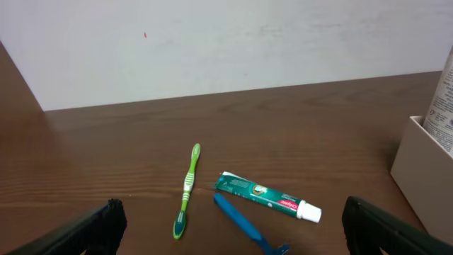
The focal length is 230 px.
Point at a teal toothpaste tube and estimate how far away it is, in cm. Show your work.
Position in the image: (231, 183)
Opposite edges: (218, 179), (320, 216)
Span in the image = √((320 − 218)² + (216 − 179)²) = 109 px
Actual span ≈ 14.0 cm
Distance from the camera = focal length × actual span / span in the image = 230 × 14.0 / 109 = 29.5 cm
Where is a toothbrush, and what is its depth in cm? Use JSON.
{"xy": [180, 222], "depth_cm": 27.5}
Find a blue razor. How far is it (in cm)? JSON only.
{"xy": [227, 207], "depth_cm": 28.1}
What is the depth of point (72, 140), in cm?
49.1
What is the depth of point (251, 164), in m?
0.363
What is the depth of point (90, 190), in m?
0.352
